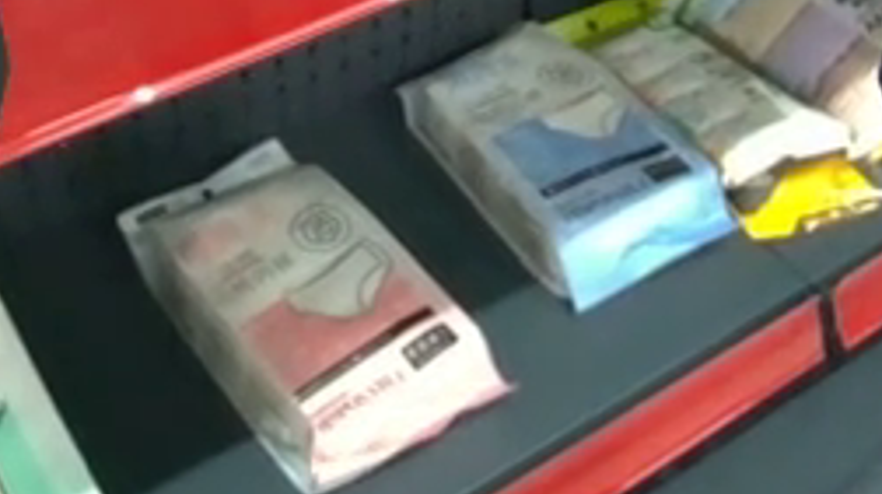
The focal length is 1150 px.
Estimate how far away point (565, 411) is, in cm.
64.1
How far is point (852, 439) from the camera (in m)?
1.037
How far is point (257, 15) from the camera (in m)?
0.290
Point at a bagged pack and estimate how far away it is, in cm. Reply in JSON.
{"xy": [334, 338], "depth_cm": 63.1}
